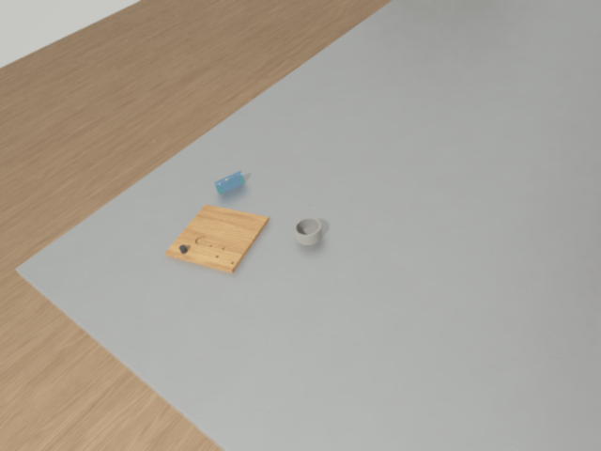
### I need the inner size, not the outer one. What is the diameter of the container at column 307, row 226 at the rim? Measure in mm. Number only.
47

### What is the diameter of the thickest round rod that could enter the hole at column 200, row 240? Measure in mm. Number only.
25

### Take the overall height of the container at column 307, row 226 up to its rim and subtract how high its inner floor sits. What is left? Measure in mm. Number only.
23

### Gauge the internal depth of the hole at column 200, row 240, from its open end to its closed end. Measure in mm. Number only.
5

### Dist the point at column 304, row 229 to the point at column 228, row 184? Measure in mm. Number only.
249

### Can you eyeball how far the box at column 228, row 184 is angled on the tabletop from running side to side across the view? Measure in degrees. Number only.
29

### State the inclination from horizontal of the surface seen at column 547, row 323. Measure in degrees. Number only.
0

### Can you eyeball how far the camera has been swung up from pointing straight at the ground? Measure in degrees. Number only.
47

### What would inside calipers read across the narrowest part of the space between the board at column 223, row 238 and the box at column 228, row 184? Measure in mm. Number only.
46

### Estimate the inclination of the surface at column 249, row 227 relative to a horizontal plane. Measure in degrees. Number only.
0

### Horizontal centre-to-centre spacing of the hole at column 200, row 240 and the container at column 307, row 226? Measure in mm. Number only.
233

